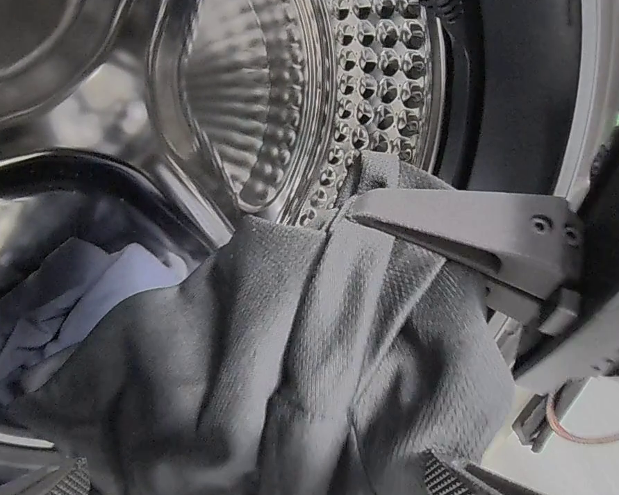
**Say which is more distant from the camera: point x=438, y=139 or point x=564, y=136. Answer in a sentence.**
I'd go with point x=438, y=139.

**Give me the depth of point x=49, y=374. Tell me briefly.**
Depth: 17.9cm.

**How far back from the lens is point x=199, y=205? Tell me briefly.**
36.8cm from the camera.

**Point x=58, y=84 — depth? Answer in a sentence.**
It's roughly 23.0cm from the lens.

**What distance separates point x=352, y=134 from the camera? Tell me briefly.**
Roughly 39.3cm from the viewpoint.

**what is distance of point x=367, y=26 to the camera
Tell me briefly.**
Depth: 32.0cm.

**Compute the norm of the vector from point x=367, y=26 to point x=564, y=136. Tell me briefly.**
Just about 24.9cm.

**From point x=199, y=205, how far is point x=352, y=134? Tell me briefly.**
Somewhere around 18.4cm.

